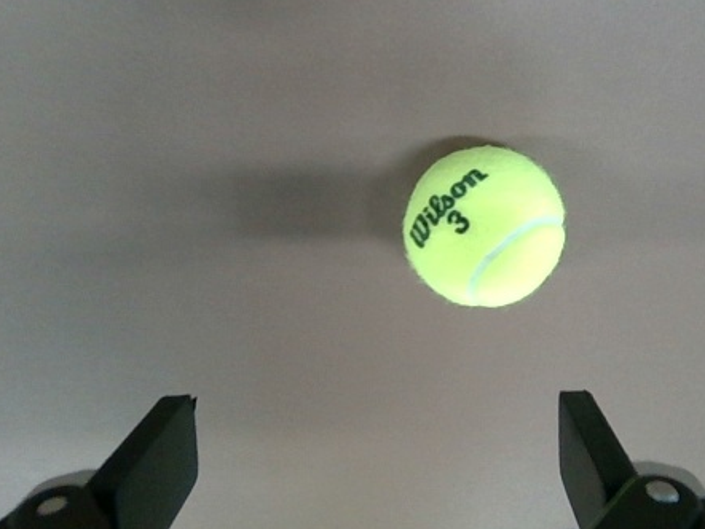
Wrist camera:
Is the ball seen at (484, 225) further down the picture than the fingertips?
no
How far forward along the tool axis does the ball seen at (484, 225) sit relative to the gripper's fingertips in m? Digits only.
0.073
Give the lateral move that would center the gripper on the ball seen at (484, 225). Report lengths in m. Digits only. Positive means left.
-0.036
